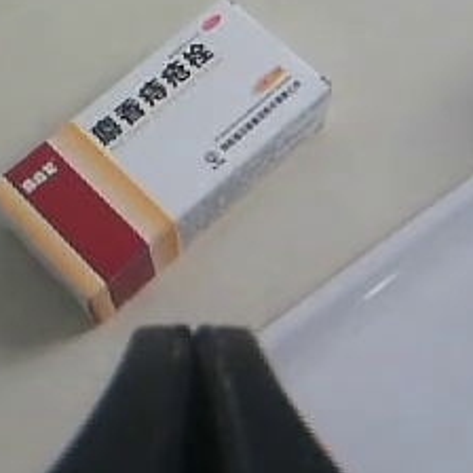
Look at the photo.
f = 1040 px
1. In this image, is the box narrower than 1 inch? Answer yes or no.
No
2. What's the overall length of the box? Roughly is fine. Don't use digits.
Five inches
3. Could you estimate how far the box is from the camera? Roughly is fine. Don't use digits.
Fifteen inches
